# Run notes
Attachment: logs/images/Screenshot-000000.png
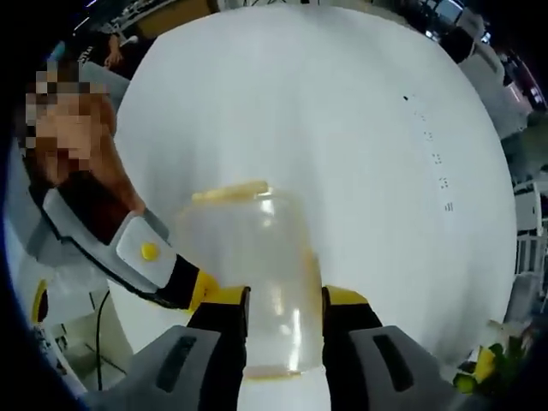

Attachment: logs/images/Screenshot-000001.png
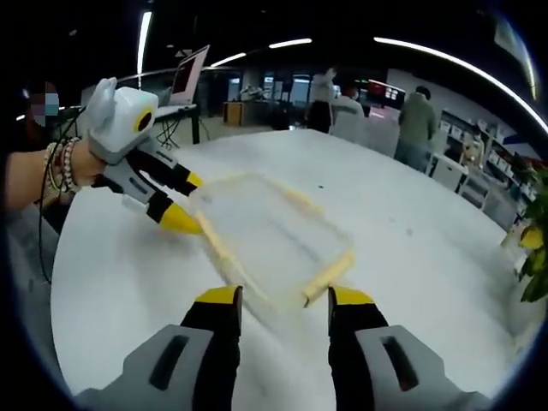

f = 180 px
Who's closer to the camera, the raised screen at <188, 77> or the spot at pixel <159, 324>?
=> That's the spot at pixel <159, 324>.
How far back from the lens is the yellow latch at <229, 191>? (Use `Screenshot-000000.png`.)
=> Estimated at 20.5 cm.
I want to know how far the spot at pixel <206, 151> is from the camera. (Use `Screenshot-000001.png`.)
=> It's 53.3 cm away.
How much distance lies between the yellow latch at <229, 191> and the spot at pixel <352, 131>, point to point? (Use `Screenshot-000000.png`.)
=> I'd say 17.8 cm.
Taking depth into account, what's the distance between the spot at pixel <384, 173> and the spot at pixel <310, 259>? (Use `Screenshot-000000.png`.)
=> It comes to 14.7 cm.
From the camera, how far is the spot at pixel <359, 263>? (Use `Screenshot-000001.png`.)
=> I'd say 21.7 cm.
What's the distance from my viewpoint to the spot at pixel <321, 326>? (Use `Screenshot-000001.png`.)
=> 14.7 cm or so.
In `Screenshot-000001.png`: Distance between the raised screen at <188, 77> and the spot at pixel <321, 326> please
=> Close to 84.1 cm.
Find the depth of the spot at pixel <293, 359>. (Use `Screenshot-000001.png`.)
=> Around 11.8 cm.
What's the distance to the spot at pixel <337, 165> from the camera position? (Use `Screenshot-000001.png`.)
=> The depth is 51.4 cm.
